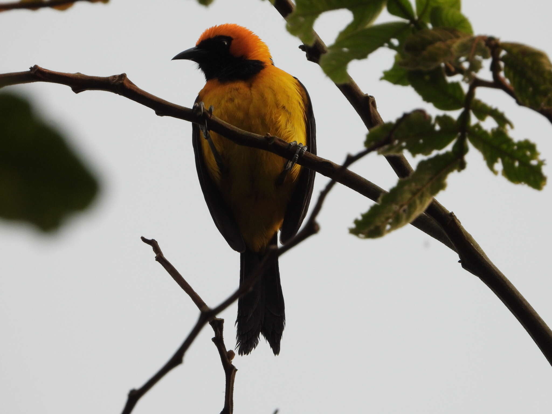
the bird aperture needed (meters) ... 0.061
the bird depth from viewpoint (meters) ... 0.464
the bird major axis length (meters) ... 0.172
